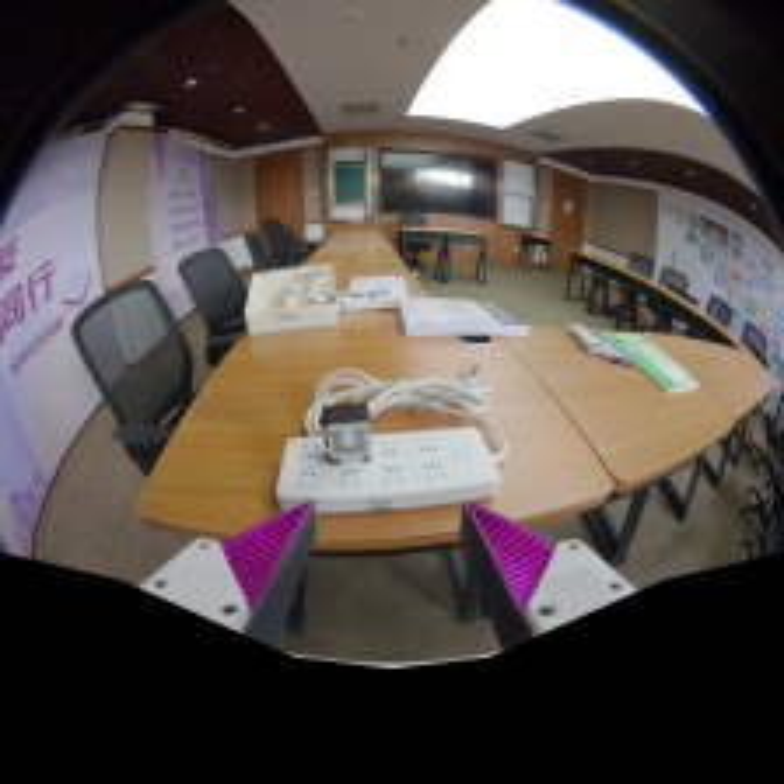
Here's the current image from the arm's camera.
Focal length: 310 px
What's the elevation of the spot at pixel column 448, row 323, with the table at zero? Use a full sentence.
Measured up from the table, the spot at pixel column 448, row 323 is at 0.9 in.

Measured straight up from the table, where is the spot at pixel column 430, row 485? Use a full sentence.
The spot at pixel column 430, row 485 is 1.2 in above the table.

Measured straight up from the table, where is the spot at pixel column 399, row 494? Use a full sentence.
The spot at pixel column 399, row 494 is 1.1 in above the table.

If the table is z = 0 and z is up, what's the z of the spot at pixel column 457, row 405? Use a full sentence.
Relative to the table, the height of the spot at pixel column 457, row 405 is 0.9 in.

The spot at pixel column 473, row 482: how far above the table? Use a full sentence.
Relative to the table, the height of the spot at pixel column 473, row 482 is 1.1 in.

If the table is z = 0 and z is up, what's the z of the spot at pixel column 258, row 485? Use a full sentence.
Measured up from the table, the spot at pixel column 258, row 485 is at 0.0 in.

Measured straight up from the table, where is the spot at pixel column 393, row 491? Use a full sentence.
The spot at pixel column 393, row 491 is 1.1 in above the table.

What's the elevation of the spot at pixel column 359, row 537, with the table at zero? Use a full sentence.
The spot at pixel column 359, row 537 is 0.0 in above the table.

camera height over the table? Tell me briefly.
The lens's height over the table is 10.0 in.

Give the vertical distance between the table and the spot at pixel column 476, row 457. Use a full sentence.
Measured up from the table, the spot at pixel column 476, row 457 is at 1.1 in.

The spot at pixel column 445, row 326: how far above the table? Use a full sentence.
Relative to the table, the height of the spot at pixel column 445, row 326 is 0.8 in.

